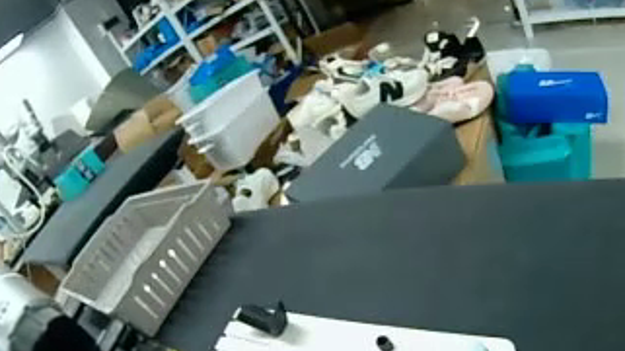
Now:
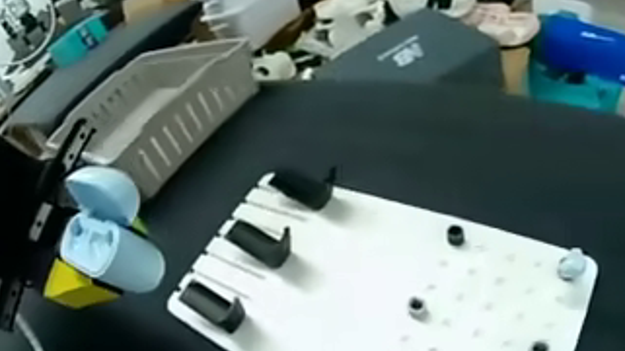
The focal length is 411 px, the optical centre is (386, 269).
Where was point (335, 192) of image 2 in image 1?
[290, 318]
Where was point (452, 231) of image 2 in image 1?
[380, 340]
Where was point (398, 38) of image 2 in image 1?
[358, 140]
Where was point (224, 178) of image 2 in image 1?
[208, 313]
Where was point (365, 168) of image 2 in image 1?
[315, 291]
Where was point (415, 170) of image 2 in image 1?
[356, 285]
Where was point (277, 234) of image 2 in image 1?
out of view
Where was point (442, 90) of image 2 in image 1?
[380, 199]
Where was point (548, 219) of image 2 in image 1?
[470, 309]
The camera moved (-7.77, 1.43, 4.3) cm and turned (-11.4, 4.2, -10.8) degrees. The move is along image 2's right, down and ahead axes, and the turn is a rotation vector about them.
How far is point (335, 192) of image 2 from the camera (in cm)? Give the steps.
In image 1: (290, 318)
Lens distortion: small
Corrected for the turn = (290, 318) rotated by (11.4, -4.2, 10.8) degrees = (258, 214)
Shift in x = 258 - 335 = -77 px
Pixels from centre = 258 - 386 = -128 px
Depth = (focal length * move right - pixels from centre * move ahead) / shift = (411 * (-7.77) - (-128) * 4.3) / (-77) = (-3193.47 - (-550.4)) / (-77) = -2643.07 / (-77) = 34.3 cm
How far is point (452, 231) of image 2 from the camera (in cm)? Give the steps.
In image 1: (380, 340)
Lens distortion: small
Corrected for the turn = (380, 340) rotated by (11.4, -4.2, 10.8) degrees = (345, 253)
Shift in x = 345 - 452 = -107 px
Pixels from centre = 345 - 386 = -41 px
Depth = (focal length * move right - pixels from centre * move ahead) / shift = (411 * (-7.77) - (-41) * 4.3) / (-107) = (-3193.47 - (-176.3)) / (-107) = -3017.17 / (-107) = 28.2 cm
